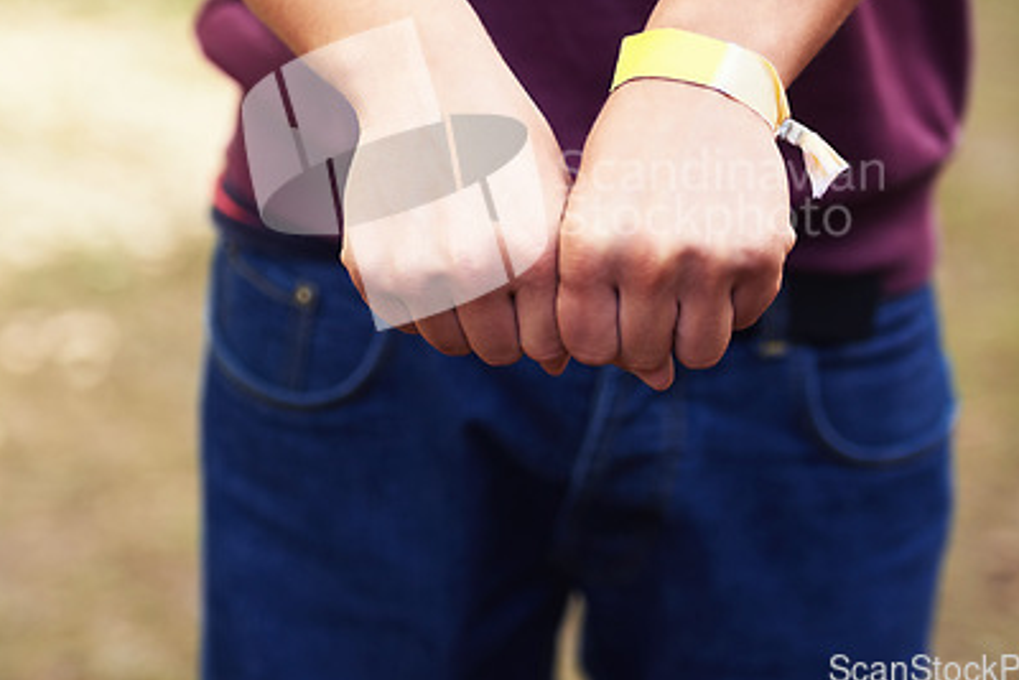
The yellow wristband is approximately 0.02 metres in width.
At its longest, the yellow wristband measures roughly 0.10 metres.
The yellow wristband appears at a camera distance of 0.84 metres.
